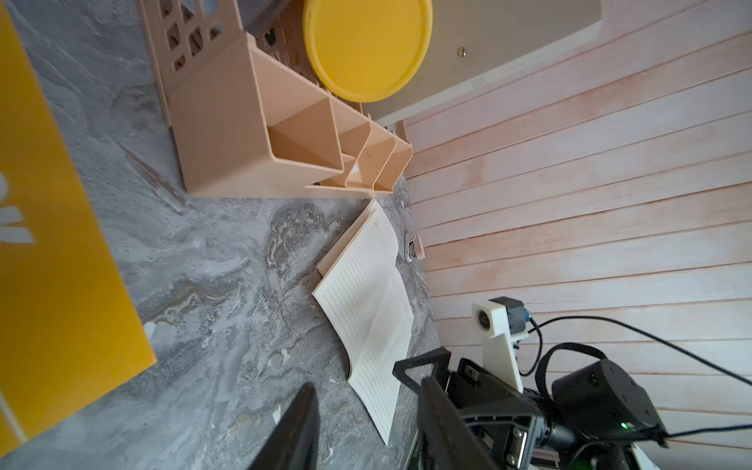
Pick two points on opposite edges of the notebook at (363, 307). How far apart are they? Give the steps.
Actual size: about 29.4 cm
Opposite edges: (347, 229), (390, 430)
Apparent size = sqrt((390 - 347)^2 + (430 - 229)^2) = 206 px
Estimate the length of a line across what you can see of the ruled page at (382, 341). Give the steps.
Actual size: about 23.6 cm
Opposite edges: (368, 411), (398, 270)
Apparent size = sqrt((398 - 368)^2 + (411 - 270)^2) = 144 px
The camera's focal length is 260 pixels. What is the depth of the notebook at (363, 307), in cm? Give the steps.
Distance from the camera = focal length * actual size / apparent size = 260 * 29.4 / 206 = 37.1 cm
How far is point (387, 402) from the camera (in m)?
0.41
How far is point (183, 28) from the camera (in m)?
0.18
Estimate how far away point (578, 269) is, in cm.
60.8
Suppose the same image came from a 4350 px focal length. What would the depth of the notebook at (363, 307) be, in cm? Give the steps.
Distance from the camera = focal length * actual size / apparent size = 4350 * 29.4 / 206 = 620.8 cm
